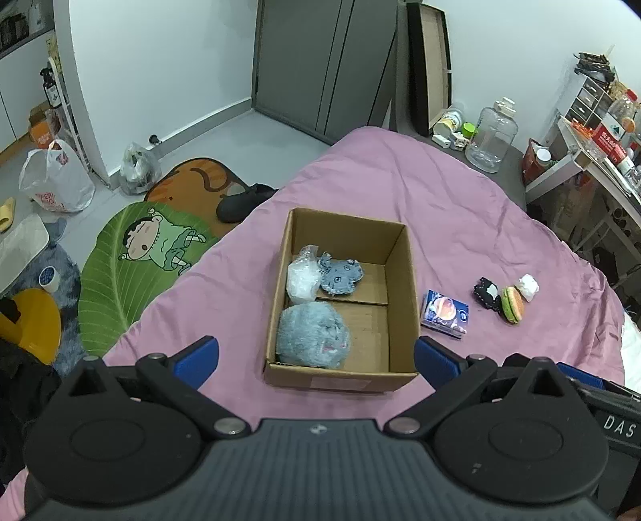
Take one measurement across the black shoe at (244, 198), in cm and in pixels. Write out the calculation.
Physical size ≈ 20.7 cm
Edges: (219, 220), (262, 184)
Apparent size = √((262 − 219)² + (220 − 184)²) = 56 px
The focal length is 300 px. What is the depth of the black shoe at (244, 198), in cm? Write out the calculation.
Distance from the camera = focal length × physical size / apparent size = 300 × 20.7 / 56 = 110.9 cm
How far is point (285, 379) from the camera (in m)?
0.304
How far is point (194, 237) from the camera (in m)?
0.985
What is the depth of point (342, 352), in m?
0.313
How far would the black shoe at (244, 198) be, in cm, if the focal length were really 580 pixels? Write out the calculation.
Distance from the camera = focal length × physical size / apparent size = 580 × 20.7 / 56 = 214.4 cm
